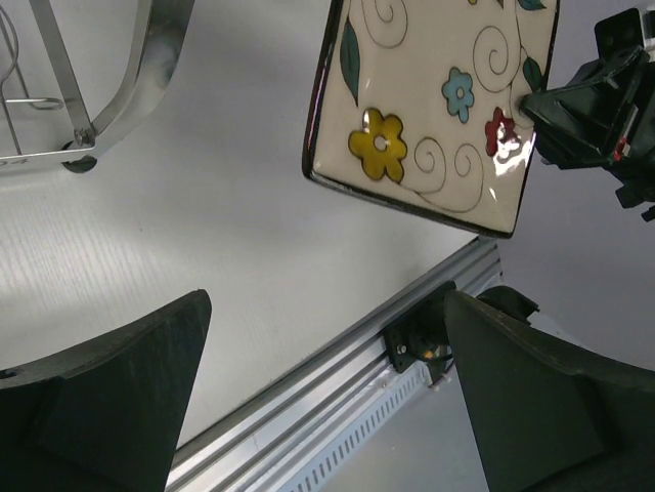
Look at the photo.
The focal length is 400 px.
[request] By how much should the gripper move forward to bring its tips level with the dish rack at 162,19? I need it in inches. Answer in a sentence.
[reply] In the pointing direction, the distance still to close between the jaws and the dish rack at 162,19 is 4.0 inches.
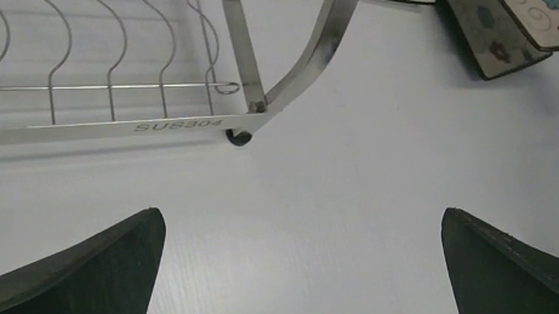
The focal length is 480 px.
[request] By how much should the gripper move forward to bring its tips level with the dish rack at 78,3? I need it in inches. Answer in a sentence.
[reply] In the pointing direction, the distance still to close between the jaws and the dish rack at 78,3 is 10.6 inches.
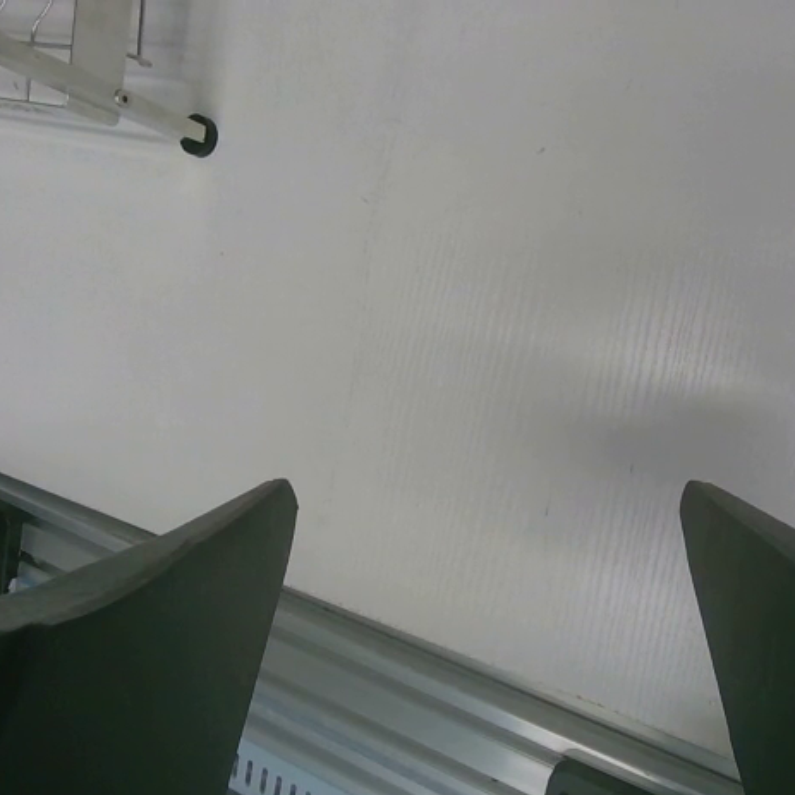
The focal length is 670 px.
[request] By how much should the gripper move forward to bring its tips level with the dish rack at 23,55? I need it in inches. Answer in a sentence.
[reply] In the pointing direction, the distance still to close between the jaws and the dish rack at 23,55 is 8.9 inches.
